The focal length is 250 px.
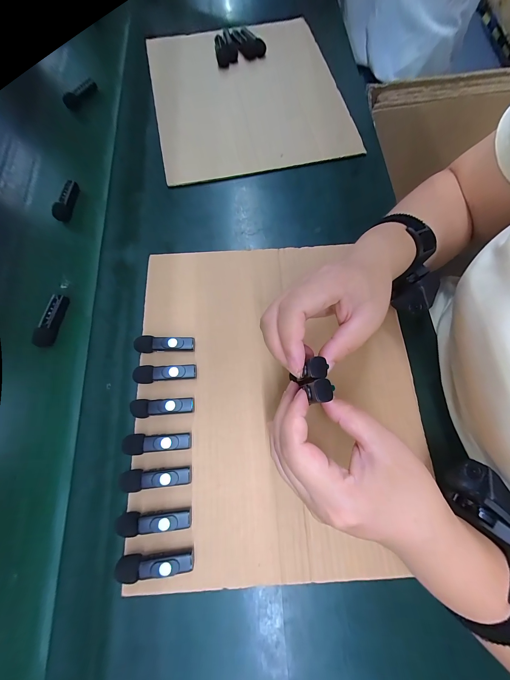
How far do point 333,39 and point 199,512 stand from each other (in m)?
0.971

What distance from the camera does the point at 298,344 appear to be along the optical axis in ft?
0.544

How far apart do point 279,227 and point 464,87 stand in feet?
1.845

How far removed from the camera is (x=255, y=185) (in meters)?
0.363

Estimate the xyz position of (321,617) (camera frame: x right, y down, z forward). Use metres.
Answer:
(0.058, 0.243, 0.221)

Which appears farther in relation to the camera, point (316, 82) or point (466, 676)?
point (316, 82)

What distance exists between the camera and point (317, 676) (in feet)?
0.682

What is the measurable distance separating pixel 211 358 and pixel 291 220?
217 mm

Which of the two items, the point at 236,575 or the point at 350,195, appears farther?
the point at 350,195

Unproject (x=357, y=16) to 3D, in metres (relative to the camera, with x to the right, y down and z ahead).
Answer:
(0.219, -0.695, 0.543)

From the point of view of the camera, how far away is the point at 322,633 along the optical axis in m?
0.218

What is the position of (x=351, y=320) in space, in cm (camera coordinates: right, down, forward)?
(7.3, -1.5, 19.1)

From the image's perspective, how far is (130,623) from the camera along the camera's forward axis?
21.5 centimetres

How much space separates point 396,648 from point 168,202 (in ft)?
1.722

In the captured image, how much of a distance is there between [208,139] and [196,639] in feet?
2.832

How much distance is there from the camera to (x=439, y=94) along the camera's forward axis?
1.713 ft

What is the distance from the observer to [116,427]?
0.876ft

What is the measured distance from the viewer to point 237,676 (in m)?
0.209

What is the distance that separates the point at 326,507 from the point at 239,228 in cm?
32.0

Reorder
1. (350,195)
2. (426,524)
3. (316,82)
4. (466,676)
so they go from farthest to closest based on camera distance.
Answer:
(316,82)
(350,195)
(466,676)
(426,524)

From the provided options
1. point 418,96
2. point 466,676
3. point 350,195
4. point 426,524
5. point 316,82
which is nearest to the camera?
point 426,524

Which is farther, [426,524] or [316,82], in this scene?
[316,82]

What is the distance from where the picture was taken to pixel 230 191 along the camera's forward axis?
36.0 centimetres
